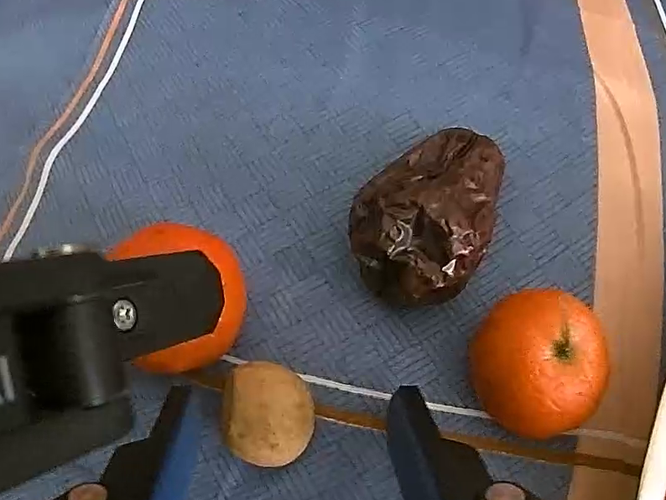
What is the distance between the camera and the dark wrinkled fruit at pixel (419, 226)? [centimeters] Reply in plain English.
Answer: The camera sees the dark wrinkled fruit at pixel (419, 226) at a depth of 11.8 centimeters.
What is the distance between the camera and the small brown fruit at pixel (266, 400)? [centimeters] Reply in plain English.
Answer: The camera sees the small brown fruit at pixel (266, 400) at a depth of 11.5 centimeters.
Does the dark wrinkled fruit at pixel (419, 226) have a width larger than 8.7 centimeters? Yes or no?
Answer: No
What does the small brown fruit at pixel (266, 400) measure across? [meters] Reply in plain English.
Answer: The small brown fruit at pixel (266, 400) is roughly 0.022 meters across.
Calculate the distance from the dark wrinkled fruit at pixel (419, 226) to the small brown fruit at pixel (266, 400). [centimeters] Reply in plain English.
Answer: Taking depth into account, the dark wrinkled fruit at pixel (419, 226) and the small brown fruit at pixel (266, 400) are 5.4 centimeters apart.
